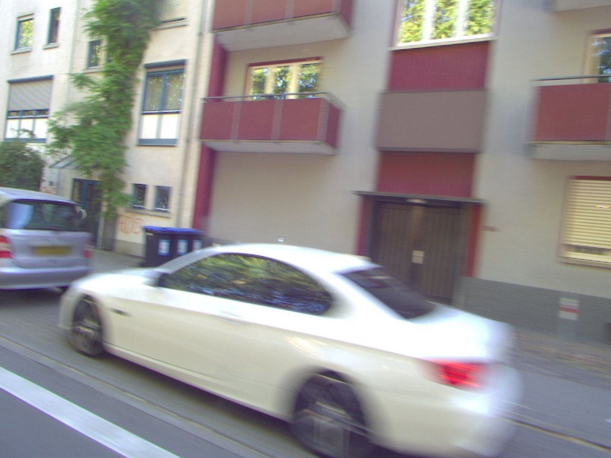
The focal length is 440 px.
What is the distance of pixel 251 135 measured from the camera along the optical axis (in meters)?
10.9

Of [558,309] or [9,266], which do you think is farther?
[558,309]

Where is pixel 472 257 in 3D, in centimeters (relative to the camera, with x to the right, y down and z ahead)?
(349, 59, 971)

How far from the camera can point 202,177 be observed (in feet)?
40.8

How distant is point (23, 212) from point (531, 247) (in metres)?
9.01

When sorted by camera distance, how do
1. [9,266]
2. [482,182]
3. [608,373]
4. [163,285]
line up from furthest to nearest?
1. [482,182]
2. [608,373]
3. [9,266]
4. [163,285]

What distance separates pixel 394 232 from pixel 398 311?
7395mm

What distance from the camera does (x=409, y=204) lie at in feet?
34.5

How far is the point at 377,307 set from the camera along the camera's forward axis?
10.7 ft

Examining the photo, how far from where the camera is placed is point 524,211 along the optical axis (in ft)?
30.6

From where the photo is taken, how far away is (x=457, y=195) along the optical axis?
1012 cm

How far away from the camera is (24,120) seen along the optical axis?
1650cm

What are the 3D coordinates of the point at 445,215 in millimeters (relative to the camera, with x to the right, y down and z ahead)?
(3065, -280, 10172)

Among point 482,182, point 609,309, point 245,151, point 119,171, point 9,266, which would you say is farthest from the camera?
point 119,171

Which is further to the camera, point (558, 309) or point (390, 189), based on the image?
point (390, 189)

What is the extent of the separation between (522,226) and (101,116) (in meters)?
11.6

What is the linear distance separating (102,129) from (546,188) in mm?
11513

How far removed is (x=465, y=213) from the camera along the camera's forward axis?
1001 centimetres

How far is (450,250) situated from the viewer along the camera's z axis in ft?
33.2

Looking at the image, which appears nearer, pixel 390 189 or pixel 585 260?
pixel 585 260

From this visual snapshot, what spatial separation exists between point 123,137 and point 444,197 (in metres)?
9.98

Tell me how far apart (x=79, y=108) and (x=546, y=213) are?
12.2 metres

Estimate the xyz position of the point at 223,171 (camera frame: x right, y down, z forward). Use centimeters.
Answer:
(-239, -159, 1265)
